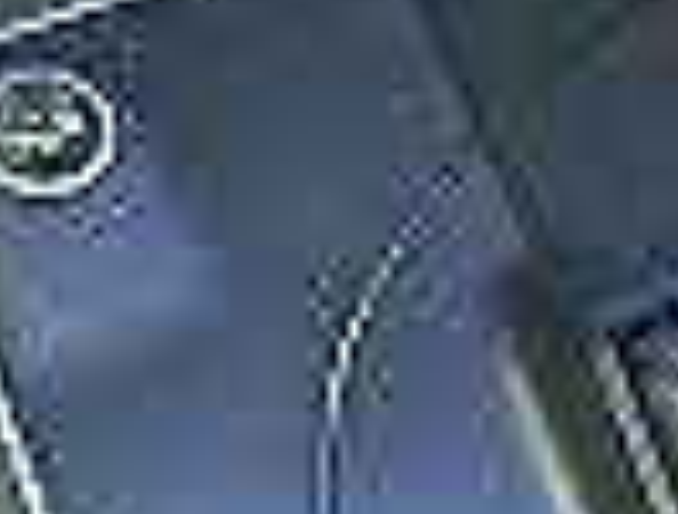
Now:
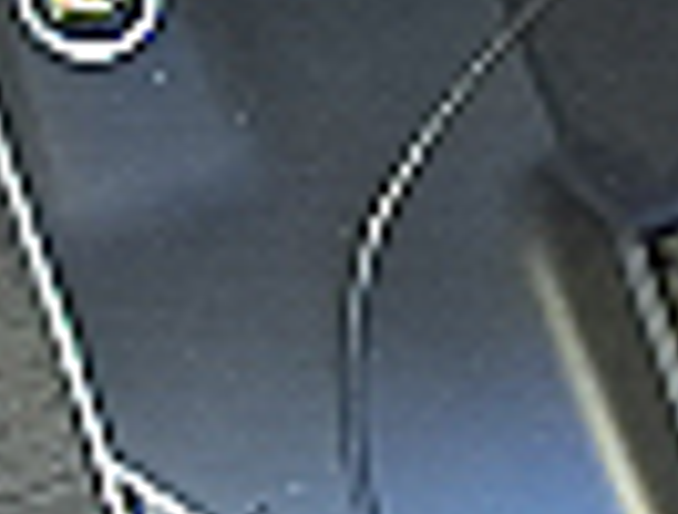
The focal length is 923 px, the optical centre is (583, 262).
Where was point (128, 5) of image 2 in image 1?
[85, 138]
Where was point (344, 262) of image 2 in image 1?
[313, 389]
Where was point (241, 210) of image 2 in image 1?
[207, 340]
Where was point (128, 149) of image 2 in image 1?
[89, 285]
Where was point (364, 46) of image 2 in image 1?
[326, 162]
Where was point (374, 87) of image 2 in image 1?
[339, 203]
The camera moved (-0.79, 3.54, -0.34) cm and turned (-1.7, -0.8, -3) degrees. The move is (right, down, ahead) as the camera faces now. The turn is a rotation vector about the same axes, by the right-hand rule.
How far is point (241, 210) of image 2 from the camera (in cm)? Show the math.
Same point in image 1: (207, 340)
Lens distortion: small
With the camera's turn undone = (207, 340) rotated by (1.7, 0.8, 3) degrees = (220, 293)
Disparity in y = 293 - 210 = 83 px
Pixels from centre = 293 - 262 = 31 px
Depth = (focal length · move down - pixels from centre · move ahead) / disparity = (923 · 3.54 - 31 · (-0.34)) / 83 = (3267.42 - (-10.54)) / 83 = 3277.96 / 83 = 39.5 cm
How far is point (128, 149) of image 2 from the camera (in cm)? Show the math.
Same point in image 1: (89, 285)
Lens distortion: small
With the camera's turn undone = (89, 285) rotated by (1.7, 0.8, 3) degrees = (106, 232)
Disparity in y = 232 - 149 = 83 px
Pixels from centre = 232 - 262 = -30 px
Depth = (focal length · move down - pixels from centre · move ahead) / disparity = (923 · 3.54 - (-30) · (-0.34)) / 83 = (3267.42 - 10.2) / 83 = 3257.22 / 83 = 39.2 cm
